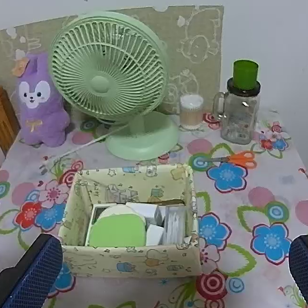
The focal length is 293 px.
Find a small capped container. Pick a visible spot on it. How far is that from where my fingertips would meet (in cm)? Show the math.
Where the fingertips would meet: pixel (177, 237), depth ≈ 12.9 cm
Small capped container: pixel (191, 112), depth ≈ 68.3 cm
Forward = object depth - fingertip depth = 68.3 - 12.9 = 55.4 cm
Right of the fingertips ≈ 3.9 cm
Down from the fingertips ≈ -14.0 cm
Straight-line distance = √(forward² + right² + down²) = √(55.4² + 3.9² + (-14.0)²) = 57.3 cm
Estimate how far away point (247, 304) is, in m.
0.392
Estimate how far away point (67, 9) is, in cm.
57.3
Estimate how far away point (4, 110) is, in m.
0.680
